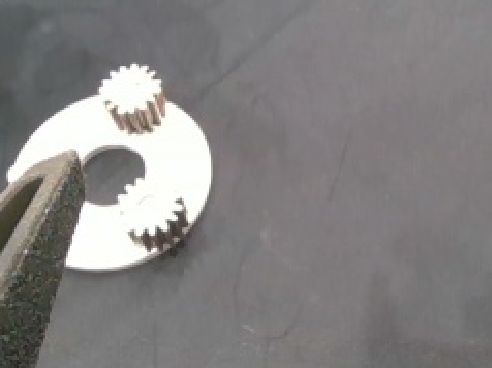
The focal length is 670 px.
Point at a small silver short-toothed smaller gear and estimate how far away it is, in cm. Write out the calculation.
Position in the image: (133, 96)
Edge pixels: (120, 68), (151, 131)
Apparent span = sqrt((151 - 120)^2 + (131 - 68)^2) = 70 px
True span: about 4.9 cm
Distance = focal length * true span / apparent span = 670 * 4.9 / 70 = 46.9 cm
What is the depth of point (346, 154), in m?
0.466
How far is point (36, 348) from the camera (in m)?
0.102
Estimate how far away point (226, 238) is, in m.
0.439
